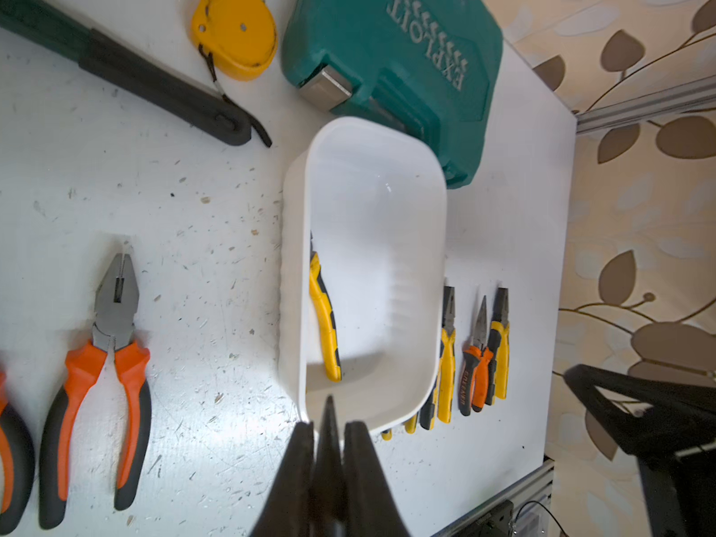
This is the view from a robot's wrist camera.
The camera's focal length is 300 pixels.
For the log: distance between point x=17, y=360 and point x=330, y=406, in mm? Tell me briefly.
distance from point x=17, y=360 to point x=330, y=406 is roughly 207 mm

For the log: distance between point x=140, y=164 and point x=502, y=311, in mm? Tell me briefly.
distance from point x=140, y=164 to point x=502, y=311 is roughly 506 mm

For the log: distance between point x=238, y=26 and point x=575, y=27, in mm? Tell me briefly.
distance from point x=238, y=26 to point x=575, y=27 is roughly 545 mm

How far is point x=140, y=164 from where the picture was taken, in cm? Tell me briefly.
The z-distance from the camera to point x=140, y=164 is 19.4 cm.

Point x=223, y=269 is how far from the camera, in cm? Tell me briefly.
In this image, the depth of point x=223, y=269 is roughly 23.4 cm.

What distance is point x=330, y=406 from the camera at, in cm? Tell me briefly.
Measured from the camera, point x=330, y=406 is 9.4 cm away.

